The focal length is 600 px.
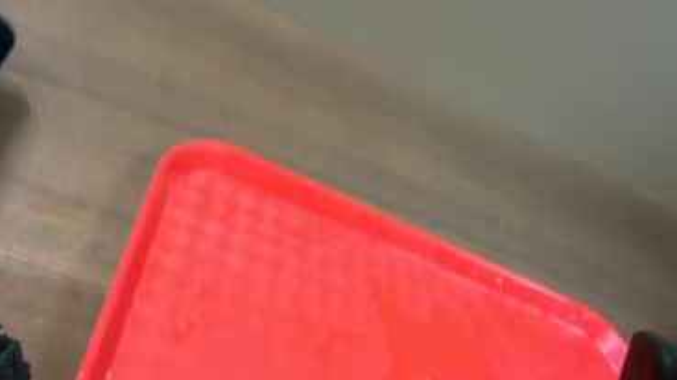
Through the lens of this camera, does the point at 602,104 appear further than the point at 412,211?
Yes

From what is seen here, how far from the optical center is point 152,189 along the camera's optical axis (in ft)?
1.116

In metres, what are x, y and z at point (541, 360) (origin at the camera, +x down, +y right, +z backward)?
(0.125, 0.149, -0.451)

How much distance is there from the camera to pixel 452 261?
45.7 centimetres

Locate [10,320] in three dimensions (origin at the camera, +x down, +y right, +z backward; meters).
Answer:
(0.058, -0.146, -0.265)

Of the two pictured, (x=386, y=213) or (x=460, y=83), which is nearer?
(x=386, y=213)

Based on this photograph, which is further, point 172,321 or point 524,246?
point 524,246

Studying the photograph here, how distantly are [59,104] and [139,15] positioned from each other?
0.442 ft

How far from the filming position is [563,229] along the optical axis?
2.022 ft

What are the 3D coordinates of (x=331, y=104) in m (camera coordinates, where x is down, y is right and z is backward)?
(-0.077, -0.007, -0.531)

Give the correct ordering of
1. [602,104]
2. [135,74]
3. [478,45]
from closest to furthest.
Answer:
[135,74]
[478,45]
[602,104]

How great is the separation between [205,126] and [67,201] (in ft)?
0.410

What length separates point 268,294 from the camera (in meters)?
0.353

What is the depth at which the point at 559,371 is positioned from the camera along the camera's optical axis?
0.455 metres

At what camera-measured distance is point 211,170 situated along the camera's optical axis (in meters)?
0.390

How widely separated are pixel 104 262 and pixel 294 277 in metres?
0.114

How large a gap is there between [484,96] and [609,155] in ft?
0.657

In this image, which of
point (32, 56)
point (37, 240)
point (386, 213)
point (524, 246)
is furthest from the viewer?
point (524, 246)

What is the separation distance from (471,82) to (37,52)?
1.471ft

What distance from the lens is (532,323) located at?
0.473m

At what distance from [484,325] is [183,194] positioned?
0.770 ft

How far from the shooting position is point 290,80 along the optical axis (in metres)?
0.520

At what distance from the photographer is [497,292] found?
0.474 metres
